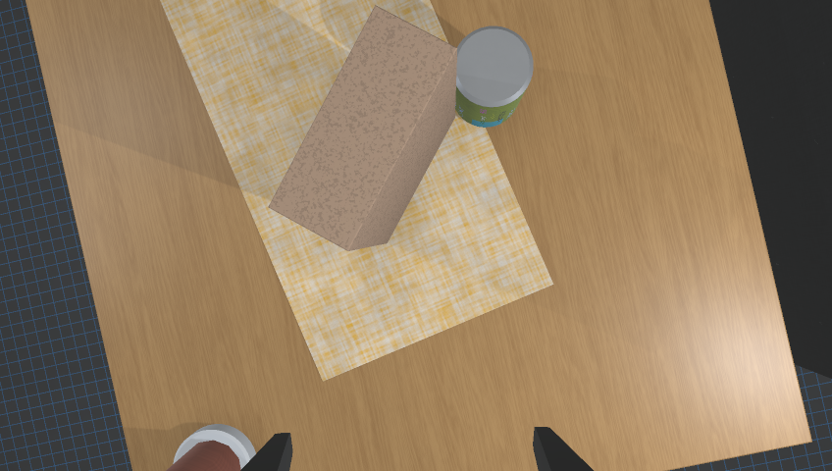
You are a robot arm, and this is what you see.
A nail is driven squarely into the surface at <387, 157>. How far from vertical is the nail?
0°.
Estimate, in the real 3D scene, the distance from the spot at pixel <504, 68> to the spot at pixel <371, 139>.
18.7 centimeters.
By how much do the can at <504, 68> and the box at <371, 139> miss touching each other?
0.5 centimeters.
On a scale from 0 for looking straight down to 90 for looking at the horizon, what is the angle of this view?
4°.
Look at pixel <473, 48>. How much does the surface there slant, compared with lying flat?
0°.
